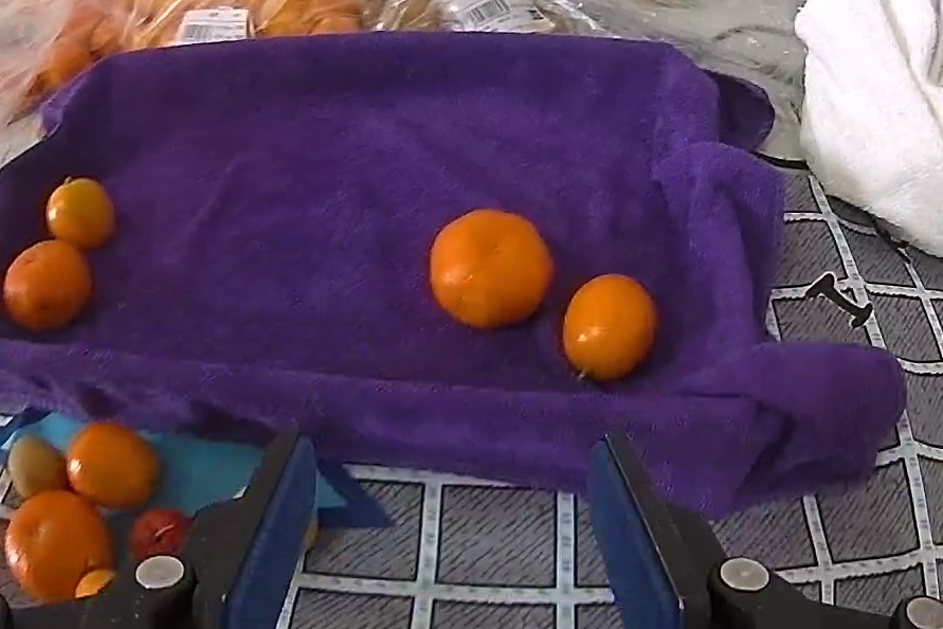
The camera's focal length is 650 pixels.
Which way, left or right, should the purple towel at 286,185 be dragged across the image to reach the smaller orange at 609,323?
right
As seen in the frame, should the smaller orange at 609,323 be carried up or down to reach the purple towel at 286,185?
up
Image-space vertical direction needed to move the white cloth at 909,123 onto the smaller orange at 609,323: up or down?
down
